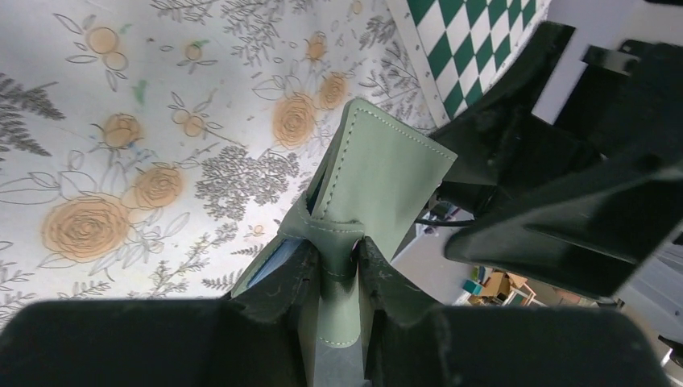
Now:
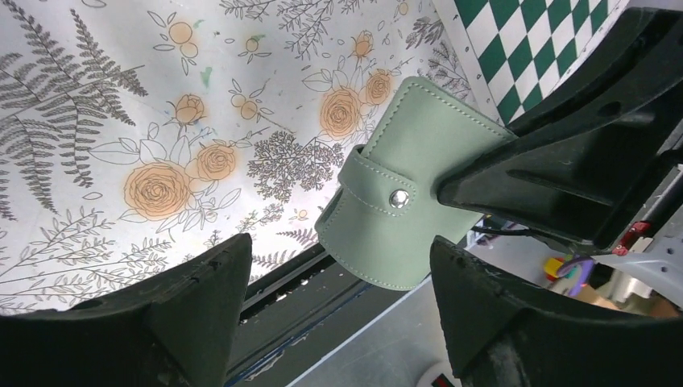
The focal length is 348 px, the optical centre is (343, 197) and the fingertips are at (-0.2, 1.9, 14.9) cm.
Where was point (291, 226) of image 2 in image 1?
[247, 244]
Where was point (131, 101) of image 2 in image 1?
[42, 127]
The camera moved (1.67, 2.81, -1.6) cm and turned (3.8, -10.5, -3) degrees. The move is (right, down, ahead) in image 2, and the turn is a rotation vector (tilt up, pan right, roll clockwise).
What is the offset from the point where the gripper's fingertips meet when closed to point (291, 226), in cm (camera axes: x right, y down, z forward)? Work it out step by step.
In image 1: (247, 244)
Lens distortion: small
Corrected for the turn = (247, 244) rotated by (-3.8, 10.5, 3) degrees = (310, 262)
Shift in y = 262 - 226 = 36 px
Pixels from centre = 262 - 197 = 65 px
Depth = (focal length · move down - pixels from centre · move ahead) / shift = (348 · 2.81 - 65 · (-1.6)) / 36 = (977.88 - (-104)) / 36 = 1081.88 / 36 = 30.1 cm
Right of the camera = (x - centre x) · depth / focal length = (291 - 343) · 30.1 / 348 = -4.5 cm
Down from the camera = (y - centre y) · depth / focal length = (226 - 197) · 30.1 / 348 = 2.5 cm
From the fingertips = (right, down, depth) - fingertips = (-4.5, 2.5, 30.1) - (-0.2, 1.9, 14.9) = (-4.3, 0.6, 15.2) cm
Between the fingers? no
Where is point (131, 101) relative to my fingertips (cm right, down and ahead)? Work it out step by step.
In image 1: (42, 127)
Lens distortion: small
Corrected for the turn = (42, 127) rotated by (-3.8, 10.5, 3) degrees = (144, 146)
Shift in y = 146 - 101 = 45 px
Pixels from centre = 146 - 197 = -51 px
Depth = (focal length · move down - pixels from centre · move ahead) / shift = (348 · 2.81 - (-51) · (-1.6)) / 45 = (977.88 - 81.6) / 45 = 896.28 / 45 = 19.9 cm
Right of the camera ≈ -12.3 cm
Down from the camera ≈ -5.6 cm
From the fingertips = (right, down, depth) - fingertips = (-12.3, -5.6, 19.9) - (-0.2, 1.9, 14.9) = (-12.1, -7.5, 5.0) cm
Between the fingers? no
